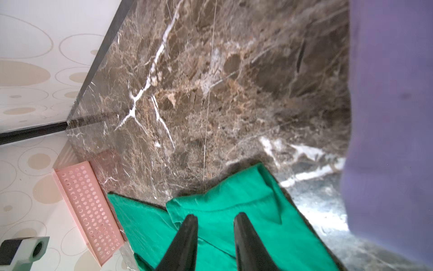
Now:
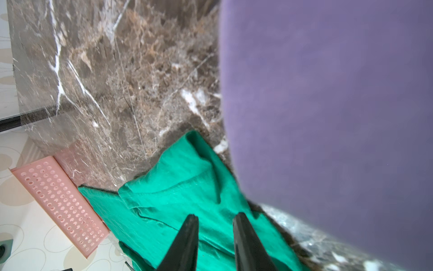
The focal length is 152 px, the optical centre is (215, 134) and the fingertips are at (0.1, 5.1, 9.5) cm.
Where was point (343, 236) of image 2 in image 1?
out of view
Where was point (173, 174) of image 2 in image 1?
[234, 196]
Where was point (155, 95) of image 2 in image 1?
[233, 135]
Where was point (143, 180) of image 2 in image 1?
[202, 199]
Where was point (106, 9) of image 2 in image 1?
[209, 74]
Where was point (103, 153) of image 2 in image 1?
[155, 169]
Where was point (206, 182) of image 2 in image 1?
[266, 205]
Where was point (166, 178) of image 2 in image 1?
[226, 199]
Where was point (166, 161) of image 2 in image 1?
[231, 186]
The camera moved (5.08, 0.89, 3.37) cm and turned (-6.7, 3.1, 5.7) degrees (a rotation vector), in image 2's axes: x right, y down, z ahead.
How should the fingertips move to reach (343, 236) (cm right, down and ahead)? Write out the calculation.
Same point in image 1: out of view, so can't triangulate
Depth: about 7.9 cm
Right of the camera: about 6.7 cm
Down from the camera: about 5.0 cm
Offset = (right, down, depth) - fingertips = (6.7, 5.0, 7.9) - (0.1, 5.1, 9.5) = (6.6, -0.1, -1.6) cm
Between the fingers? no
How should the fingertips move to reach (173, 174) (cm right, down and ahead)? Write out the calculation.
Same point in image 1: (234, 196)
Lens distortion: small
Without the rotation = (234, 196) rotated by (6.7, -3.1, -5.7) degrees = (230, 174)
Shift in x = 230 - 173 = 57 px
Pixels from centre = 230 - 215 = 15 px
Depth = (focal length * move right - pixels from centre * move ahead) / shift = (152 * 5.08 - 15 * 3.37) / 57 = (772.16 - 50.55) / 57 = 721.61 / 57 = 12.7 cm
Right of the camera: about -3.5 cm
Down from the camera: about 3.0 cm
Offset = (right, down, depth) - fingertips = (-3.5, 3.0, 12.7) - (0.1, 5.1, 9.5) = (-3.6, -2.1, 3.2) cm
Between the fingers? no
